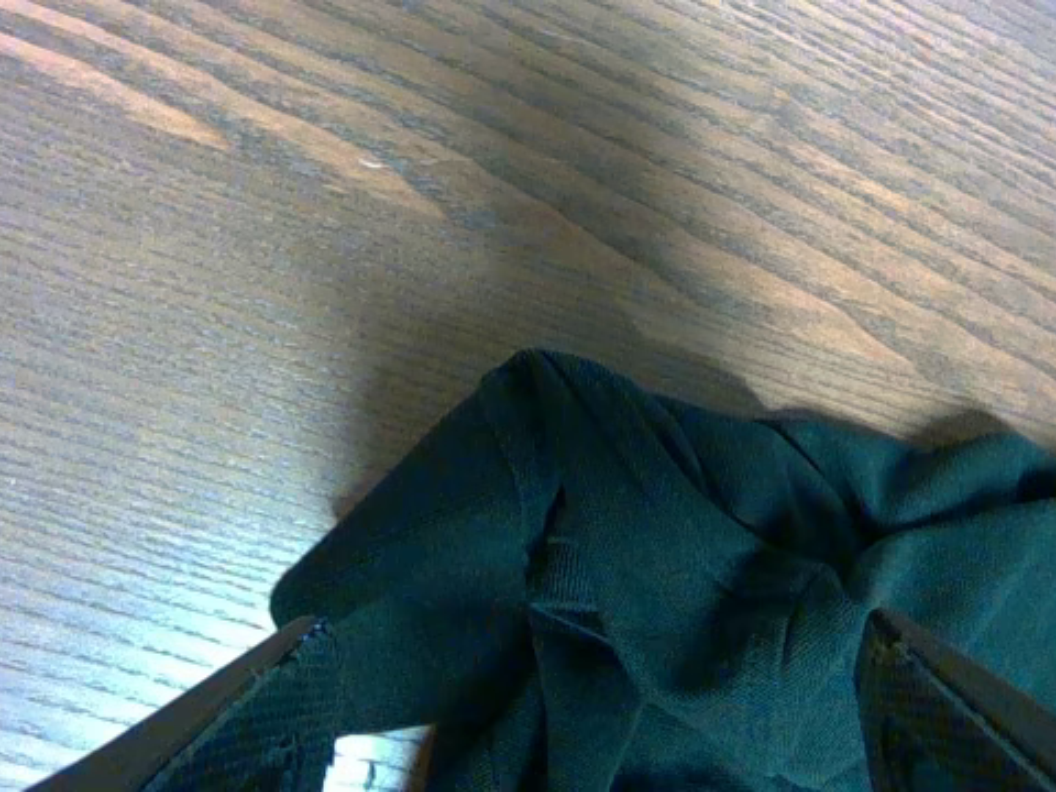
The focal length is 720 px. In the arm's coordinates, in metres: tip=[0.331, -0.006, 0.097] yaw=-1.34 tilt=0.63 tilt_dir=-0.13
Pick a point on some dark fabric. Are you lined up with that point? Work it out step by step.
Dark fabric: at (601, 581)
Spot straight below the gripper: (492, 575)
Error right in the image ~ 0.027 m
Error up in the image ~ -0.001 m
Image right, in the arm's axes = (cos(yaw), sin(yaw)) = (cos(-1.34), sin(-1.34)) = (0.229, -0.973)
Image up, in the arm's axes = (-sin(yaw), cos(yaw)) = (0.973, 0.229)
Move = error right * image right + error up * image up = 0.027 * (0.229, -0.973) + (-0.001) * (0.973, 0.229) = (0.005, -0.026) m
New position = tip + move = (0.331, -0.006) + (0.005, -0.026) = (0.336, -0.032) m
Distance to move = sqrt(0.005**2 + (-0.026)**2) = 0.026 m
Lined up (within 0.02 m)? 0.026 >= 0.02, so no
